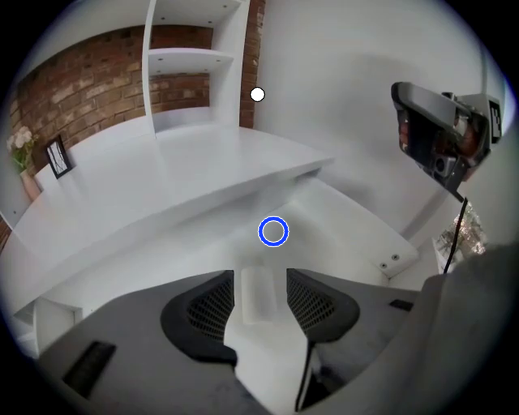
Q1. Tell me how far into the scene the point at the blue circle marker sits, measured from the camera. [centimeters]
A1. 22.9 cm

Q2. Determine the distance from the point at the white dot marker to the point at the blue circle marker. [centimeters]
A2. 88.8 cm

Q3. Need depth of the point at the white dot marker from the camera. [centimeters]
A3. 63.8 cm

